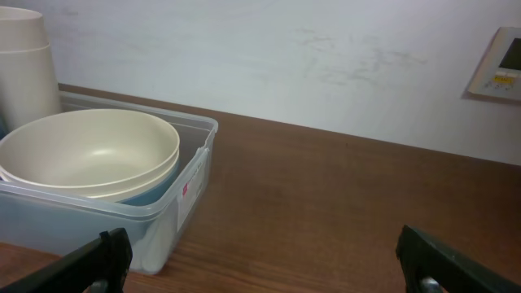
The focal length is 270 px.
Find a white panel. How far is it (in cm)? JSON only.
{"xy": [497, 63], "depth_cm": 49.2}
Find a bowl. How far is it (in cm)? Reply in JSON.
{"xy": [89, 150], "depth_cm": 35.1}
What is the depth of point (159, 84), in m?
0.634
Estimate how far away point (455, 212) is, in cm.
41.1
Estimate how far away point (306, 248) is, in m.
0.312
